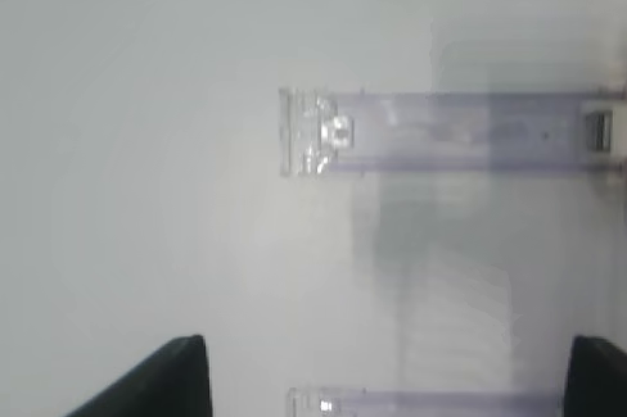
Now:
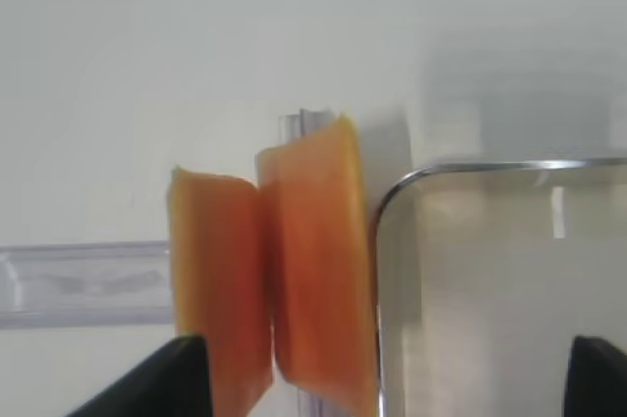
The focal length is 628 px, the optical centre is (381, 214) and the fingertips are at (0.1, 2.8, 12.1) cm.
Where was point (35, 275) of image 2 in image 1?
[410, 121]
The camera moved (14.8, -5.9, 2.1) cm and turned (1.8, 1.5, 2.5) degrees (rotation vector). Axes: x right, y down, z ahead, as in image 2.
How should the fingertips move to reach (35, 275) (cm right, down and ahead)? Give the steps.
Match in image 1: (410, 121)
Lens distortion: small
Without the rotation = (410, 121) rotated by (-1.8, -1.5, -2.5) degrees = (390, 140)
Parallax in x = 390 - 35 = 355 px
Pixels from centre = 390 - 381 = 9 px
Depth = (focal length * move right - pixels from centre * move ahead) / parallax = (628 * 14.8 - 9 * 2.1) / 355 = (9294.4 - 18.9) / 355 = 9275.5 / 355 = 26.1 cm
Right of the camera ≈ -14.2 cm
Down from the camera ≈ 2.5 cm
From the fingertips = (right, down, depth) - fingertips = (-14.2, 2.5, 26.1) - (0.1, 2.8, 12.1) = (-14.3, -0.3, 14.0) cm
Would closing now pinch that exact spot? no
